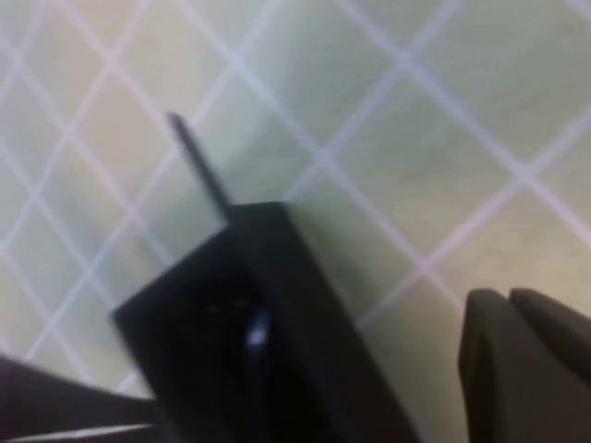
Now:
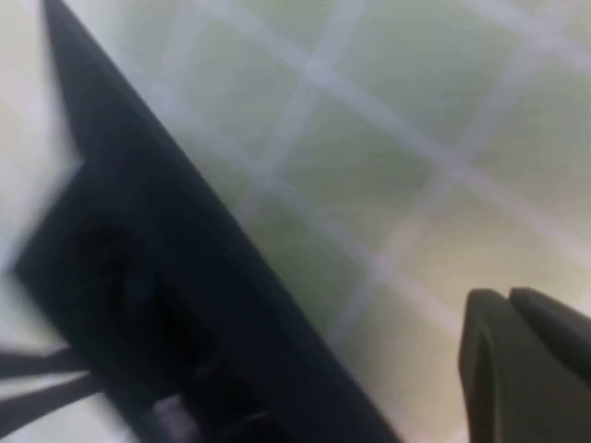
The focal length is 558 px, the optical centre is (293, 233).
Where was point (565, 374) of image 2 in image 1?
on the gripper
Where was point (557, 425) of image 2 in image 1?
on the gripper
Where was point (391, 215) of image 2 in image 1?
hidden
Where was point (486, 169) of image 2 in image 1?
out of view
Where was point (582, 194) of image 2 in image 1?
out of view
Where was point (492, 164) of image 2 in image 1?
out of view
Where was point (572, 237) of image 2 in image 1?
out of view
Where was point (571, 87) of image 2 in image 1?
out of view
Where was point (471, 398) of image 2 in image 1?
on the gripper
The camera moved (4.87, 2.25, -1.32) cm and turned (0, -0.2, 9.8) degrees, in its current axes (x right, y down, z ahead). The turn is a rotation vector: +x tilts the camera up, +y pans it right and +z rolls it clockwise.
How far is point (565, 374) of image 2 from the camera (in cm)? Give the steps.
Match in image 1: it moves with the camera, so can't triangulate
Estimated depth ≈ 7.9 cm
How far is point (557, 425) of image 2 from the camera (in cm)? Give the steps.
Match in image 1: it moves with the camera, so can't triangulate
Estimated depth ≈ 6.3 cm
